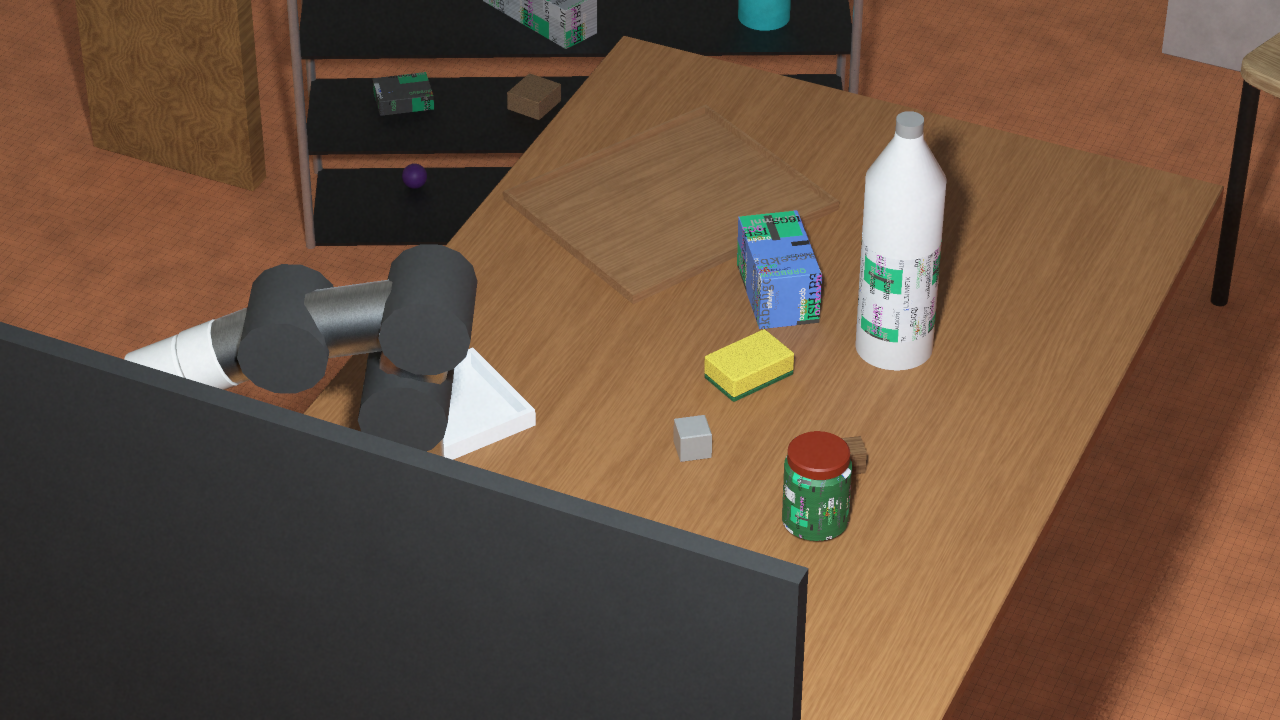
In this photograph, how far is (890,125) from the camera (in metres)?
3.871

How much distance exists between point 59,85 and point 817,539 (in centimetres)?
267.6

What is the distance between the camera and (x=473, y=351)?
136.96 inches

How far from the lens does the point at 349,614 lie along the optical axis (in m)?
2.632

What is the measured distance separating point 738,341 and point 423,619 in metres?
0.961

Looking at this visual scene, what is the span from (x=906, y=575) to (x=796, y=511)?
5.21 inches

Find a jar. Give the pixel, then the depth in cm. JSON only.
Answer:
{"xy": [817, 486], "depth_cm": 321.0}

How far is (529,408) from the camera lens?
3401mm

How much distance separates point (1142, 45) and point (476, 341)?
245.8cm

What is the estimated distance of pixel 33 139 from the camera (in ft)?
17.732

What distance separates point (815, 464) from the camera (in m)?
3.207

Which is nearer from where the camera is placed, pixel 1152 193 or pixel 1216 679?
pixel 1152 193

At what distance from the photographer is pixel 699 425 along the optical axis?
3.359 m

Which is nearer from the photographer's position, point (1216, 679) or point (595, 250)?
point (595, 250)

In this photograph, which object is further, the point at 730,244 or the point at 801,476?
the point at 730,244

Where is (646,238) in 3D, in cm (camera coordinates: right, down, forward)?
(0.8, -14.4, 367.8)

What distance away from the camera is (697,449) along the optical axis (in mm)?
3357

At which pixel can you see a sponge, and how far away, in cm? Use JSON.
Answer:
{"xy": [749, 365], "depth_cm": 344.5}

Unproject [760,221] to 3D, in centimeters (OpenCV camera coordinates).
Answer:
(13.9, -16.0, 359.0)
